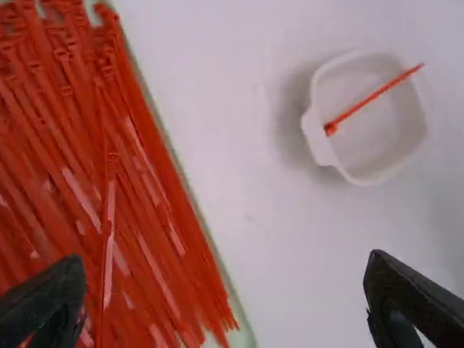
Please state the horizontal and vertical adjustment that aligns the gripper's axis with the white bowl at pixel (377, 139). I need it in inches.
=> right: 7.9 in, down: 3.9 in
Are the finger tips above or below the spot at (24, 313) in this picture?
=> above
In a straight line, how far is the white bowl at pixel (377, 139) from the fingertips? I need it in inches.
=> roughly 15.3 in
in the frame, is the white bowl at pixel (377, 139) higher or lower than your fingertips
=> higher
